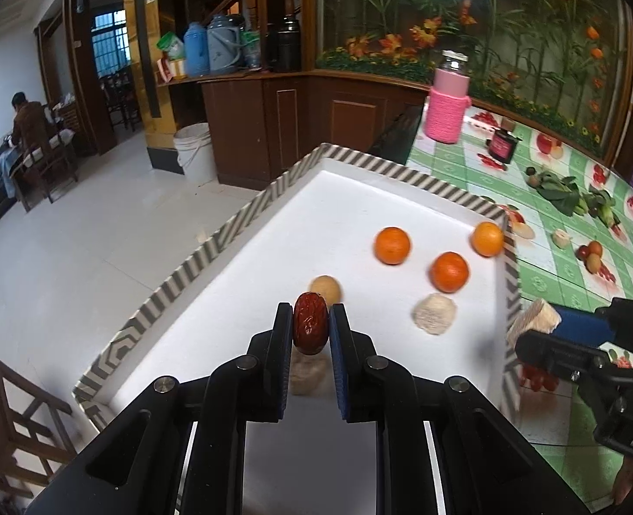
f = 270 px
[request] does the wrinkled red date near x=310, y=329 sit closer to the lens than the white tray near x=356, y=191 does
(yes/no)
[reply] Yes.
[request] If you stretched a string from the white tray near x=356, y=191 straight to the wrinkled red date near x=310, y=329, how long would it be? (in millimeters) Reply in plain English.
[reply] A string stretched from the white tray near x=356, y=191 to the wrinkled red date near x=310, y=329 would measure 207 millimeters.
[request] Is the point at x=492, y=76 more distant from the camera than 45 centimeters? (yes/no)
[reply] Yes.
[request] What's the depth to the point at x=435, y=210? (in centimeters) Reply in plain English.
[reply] The depth of the point at x=435, y=210 is 27.0 centimeters.
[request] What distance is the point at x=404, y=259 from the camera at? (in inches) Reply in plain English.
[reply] Looking through the camera, the point at x=404, y=259 is about 8.3 inches away.
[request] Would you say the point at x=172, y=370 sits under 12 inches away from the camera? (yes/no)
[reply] Yes.
